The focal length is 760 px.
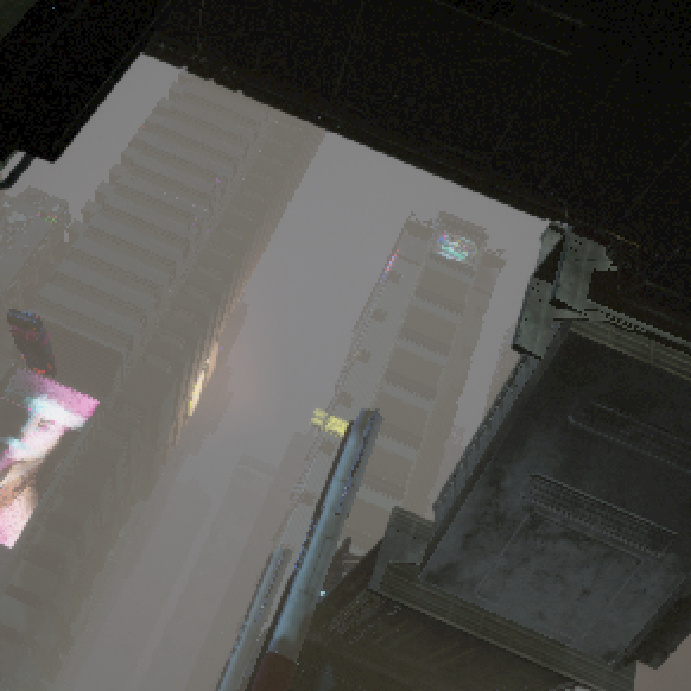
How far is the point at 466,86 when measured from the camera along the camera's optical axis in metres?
10.0

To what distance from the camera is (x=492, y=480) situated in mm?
14290

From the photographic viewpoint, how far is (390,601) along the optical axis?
1616cm

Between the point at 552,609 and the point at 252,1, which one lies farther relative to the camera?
the point at 552,609

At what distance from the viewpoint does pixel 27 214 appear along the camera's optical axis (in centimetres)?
7290

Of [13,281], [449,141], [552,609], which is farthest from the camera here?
[13,281]

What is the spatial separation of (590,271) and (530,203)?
5.59 ft

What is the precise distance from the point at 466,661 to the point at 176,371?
57842 millimetres

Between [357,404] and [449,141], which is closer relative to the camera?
[449,141]

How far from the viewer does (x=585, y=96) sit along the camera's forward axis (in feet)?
31.8

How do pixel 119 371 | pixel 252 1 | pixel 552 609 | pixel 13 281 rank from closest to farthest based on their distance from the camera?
pixel 252 1 < pixel 552 609 < pixel 119 371 < pixel 13 281

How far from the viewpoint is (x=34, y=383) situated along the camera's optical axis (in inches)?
2848

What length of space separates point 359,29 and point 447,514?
365 inches

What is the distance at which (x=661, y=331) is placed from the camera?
44.2ft

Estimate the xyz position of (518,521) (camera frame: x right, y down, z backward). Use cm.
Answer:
(318, 335, -1452)

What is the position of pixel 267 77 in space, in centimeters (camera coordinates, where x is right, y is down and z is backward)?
(-115, -370, -1089)

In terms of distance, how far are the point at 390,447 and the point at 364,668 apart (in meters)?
54.6

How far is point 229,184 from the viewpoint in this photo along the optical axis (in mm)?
78074

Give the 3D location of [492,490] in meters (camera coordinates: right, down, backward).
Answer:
(2.67, 2.74, -14.36)

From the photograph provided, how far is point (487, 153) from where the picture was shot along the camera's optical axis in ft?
35.0

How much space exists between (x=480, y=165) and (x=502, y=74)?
134 centimetres

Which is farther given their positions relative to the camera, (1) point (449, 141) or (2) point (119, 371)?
(2) point (119, 371)

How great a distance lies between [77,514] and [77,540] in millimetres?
2925
